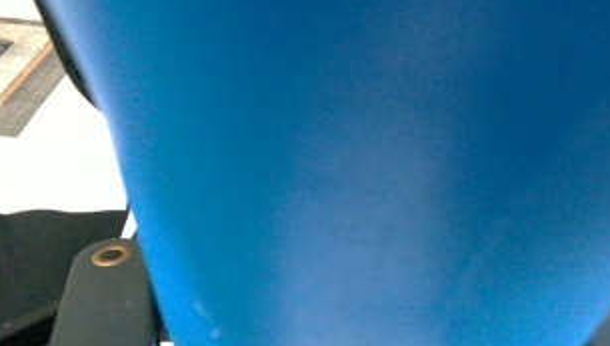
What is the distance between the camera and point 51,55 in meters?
1.408

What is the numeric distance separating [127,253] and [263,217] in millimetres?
43

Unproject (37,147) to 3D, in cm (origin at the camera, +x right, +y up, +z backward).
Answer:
(-70.3, 6.8, -109.1)

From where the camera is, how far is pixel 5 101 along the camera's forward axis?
1227mm

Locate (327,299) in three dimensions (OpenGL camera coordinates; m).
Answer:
(0.003, -0.017, -0.061)

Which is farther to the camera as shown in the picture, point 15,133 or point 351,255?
point 15,133

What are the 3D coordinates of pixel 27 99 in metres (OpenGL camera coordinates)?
(-0.831, 0.221, -1.234)

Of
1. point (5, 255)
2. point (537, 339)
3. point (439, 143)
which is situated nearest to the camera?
point (439, 143)

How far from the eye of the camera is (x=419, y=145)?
0.047 metres

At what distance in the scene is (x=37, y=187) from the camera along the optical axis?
996mm

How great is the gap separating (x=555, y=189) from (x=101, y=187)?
1095mm

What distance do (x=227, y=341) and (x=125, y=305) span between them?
0.061 feet

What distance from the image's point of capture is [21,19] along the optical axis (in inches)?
61.78

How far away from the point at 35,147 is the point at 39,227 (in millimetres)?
938

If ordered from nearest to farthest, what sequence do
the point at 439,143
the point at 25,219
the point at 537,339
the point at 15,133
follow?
the point at 439,143 < the point at 537,339 < the point at 25,219 < the point at 15,133

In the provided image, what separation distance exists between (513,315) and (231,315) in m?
0.040

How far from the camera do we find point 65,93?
1260 mm

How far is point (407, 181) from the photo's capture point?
0.162 ft

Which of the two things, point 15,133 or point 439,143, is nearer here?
point 439,143

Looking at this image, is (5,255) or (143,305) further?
(5,255)

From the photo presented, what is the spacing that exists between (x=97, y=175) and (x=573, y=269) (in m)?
1.126

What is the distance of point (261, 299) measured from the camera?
6.2 centimetres

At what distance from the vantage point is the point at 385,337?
66 millimetres
